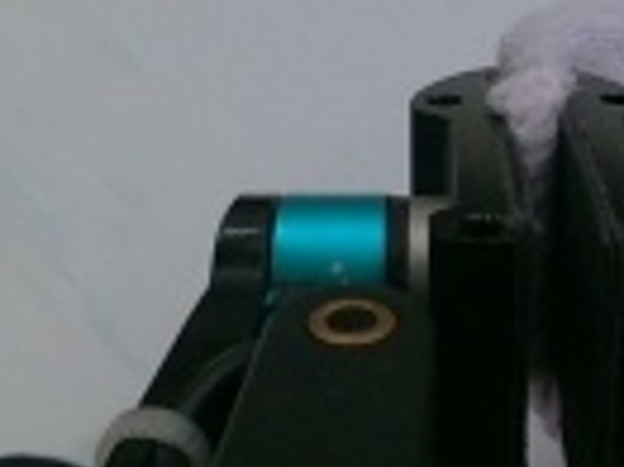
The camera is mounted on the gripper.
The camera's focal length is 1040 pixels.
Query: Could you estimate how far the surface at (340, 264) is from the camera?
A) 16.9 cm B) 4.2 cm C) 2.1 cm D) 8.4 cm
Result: D
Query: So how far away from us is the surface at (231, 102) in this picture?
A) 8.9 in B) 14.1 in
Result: A
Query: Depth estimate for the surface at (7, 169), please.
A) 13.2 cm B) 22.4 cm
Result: B
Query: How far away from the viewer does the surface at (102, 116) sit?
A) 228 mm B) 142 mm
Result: A
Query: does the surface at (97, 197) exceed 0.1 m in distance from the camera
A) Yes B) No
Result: A
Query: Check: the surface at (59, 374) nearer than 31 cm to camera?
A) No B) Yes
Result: B
